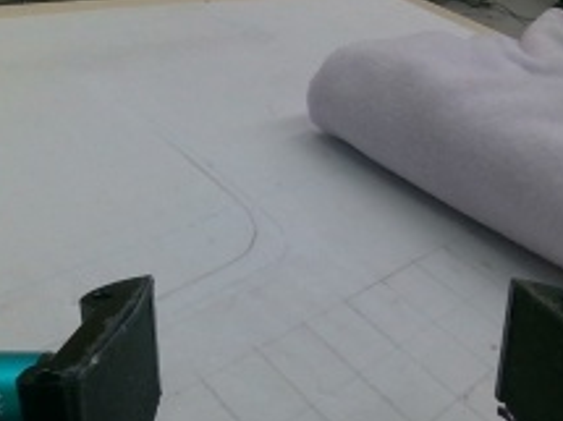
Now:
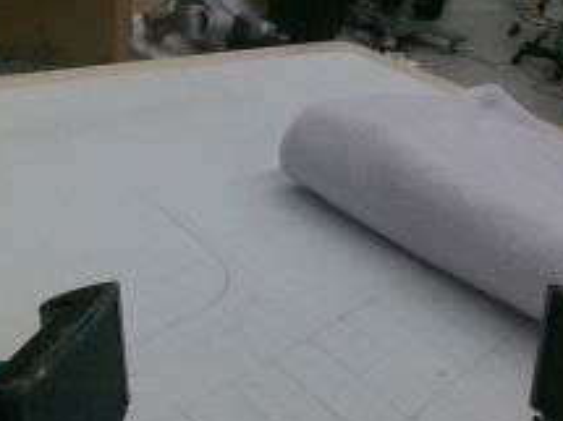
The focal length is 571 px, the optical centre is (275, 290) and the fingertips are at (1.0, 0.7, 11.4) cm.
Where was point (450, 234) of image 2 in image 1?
[504, 190]
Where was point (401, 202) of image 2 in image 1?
[448, 154]
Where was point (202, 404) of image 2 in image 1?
[226, 373]
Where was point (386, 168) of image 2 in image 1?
[425, 117]
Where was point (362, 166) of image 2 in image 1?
[399, 114]
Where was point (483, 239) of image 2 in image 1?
[540, 198]
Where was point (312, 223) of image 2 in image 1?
[347, 175]
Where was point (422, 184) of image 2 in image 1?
[467, 135]
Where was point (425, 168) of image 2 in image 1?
[470, 116]
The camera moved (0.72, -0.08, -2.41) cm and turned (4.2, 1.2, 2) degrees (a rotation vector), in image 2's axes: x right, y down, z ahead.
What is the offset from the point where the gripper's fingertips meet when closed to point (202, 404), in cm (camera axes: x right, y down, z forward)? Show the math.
Same point in image 1: (226, 373)
Lens distortion: small
Corrected for the turn = (226, 373) rotated by (-4.2, -1.2, -2) degrees = (217, 418)
Shift in x = 217 − 202 = 15 px
Pixels from centre = 217 − 275 = -58 px
Depth = (focal length × move right − pixels from centre × move ahead) / shift = (571 × 0.72 − (-58) × (-2.41)) / 15 = (411.12 − 139.78) / 15 = 271.34 / 15 = 18.1 cm
Right of the camera = (x − centre x) × depth / focal length = (202 − 275) × 18.1 / 571 = -2.3 cm
Down from the camera = (y − centre y) × depth / focal length = (404 − 290) × 18.1 / 571 = 3.6 cm
Offset = (right, down, depth) − fingertips = (-2.3, 3.6, 18.1) − (1.0, 0.7, 11.4) = (-3.3, 2.9, 6.7) cm
If I closed now, would that point be between the fingertips? no
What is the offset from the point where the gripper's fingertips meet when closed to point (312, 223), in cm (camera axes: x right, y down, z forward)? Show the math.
Same point in image 1: (347, 175)
Lens distortion: small
Corrected for the turn = (347, 175) rotated by (-4.2, -1.2, -2) degrees = (331, 216)
Shift in x = 331 − 312 = 19 px
Pixels from centre = 331 − 275 = 56 px
Depth = (focal length × move right − pixels from centre × move ahead) / shift = (571 × 0.72 − 56 × (-2.41)) / 19 = (411.12 − (-134.96)) / 19 = 546.08 / 19 = 28.7 cm
Right of the camera = (x − centre x) × depth / focal length = (312 − 275) × 28.7 / 571 = 1.9 cm
Down from the camera = (y − centre y) × depth / focal length = (223 − 290) × 28.7 / 571 = -3.4 cm
Offset = (right, down, depth) − fingertips = (1.9, -3.4, 28.7) − (1.0, 0.7, 11.4) = (0.9, -4.1, 17.3) cm
If I closed now, would that point be between the fingertips? no
